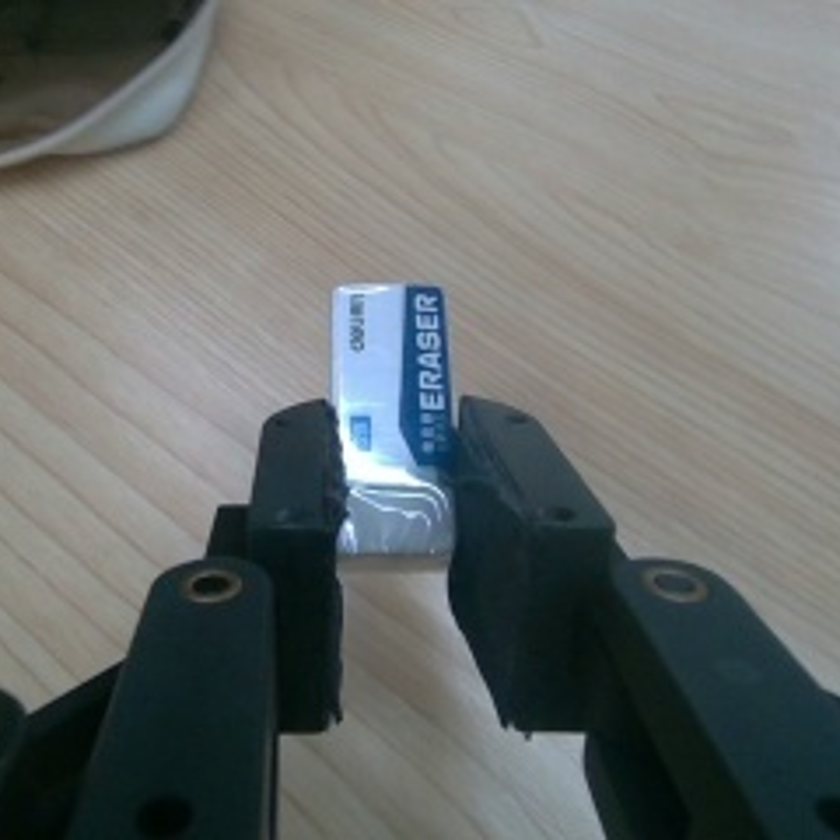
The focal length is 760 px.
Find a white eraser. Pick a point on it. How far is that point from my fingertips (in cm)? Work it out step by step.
Where the fingertips would meet: at (387, 463), depth ≈ 11.2 cm
White eraser: at (393, 372), depth ≈ 9.5 cm
Forward = object depth − fingertip depth = 9.5 − 11.2 = -1.7 cm
Right of the fingertips ≈ -0.1 cm
Down from the fingertips ≈ -1.2 cm
Total distance = √(forward² + right² + down²) = √((-1.7)² + (-0.1)² + (-1.2)²) = 2.1 cm
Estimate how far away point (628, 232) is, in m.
0.185
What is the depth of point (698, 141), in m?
0.198
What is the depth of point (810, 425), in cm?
15.7
